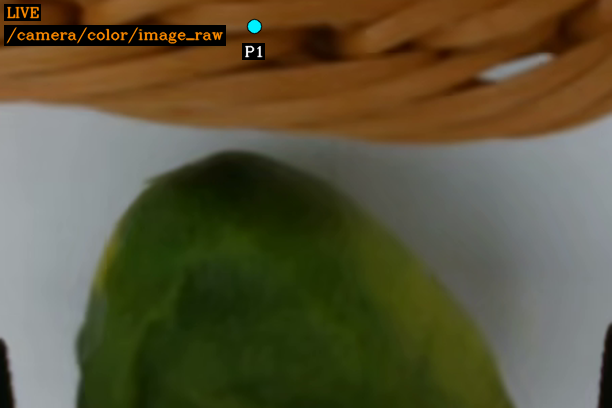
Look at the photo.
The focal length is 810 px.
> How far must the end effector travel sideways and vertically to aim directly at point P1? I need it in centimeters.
left by 0.7; up by 5.7
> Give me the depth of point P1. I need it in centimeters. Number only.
7.8
